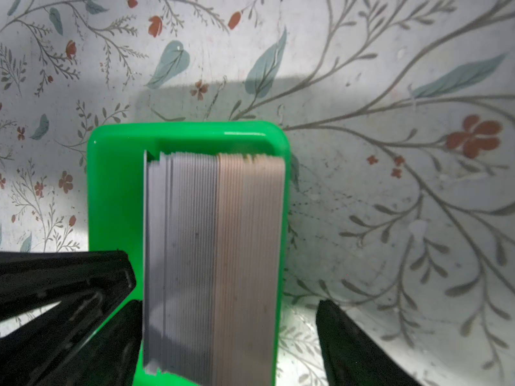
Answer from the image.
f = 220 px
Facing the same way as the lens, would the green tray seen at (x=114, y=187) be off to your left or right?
left
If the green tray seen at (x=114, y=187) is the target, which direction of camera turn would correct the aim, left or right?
left
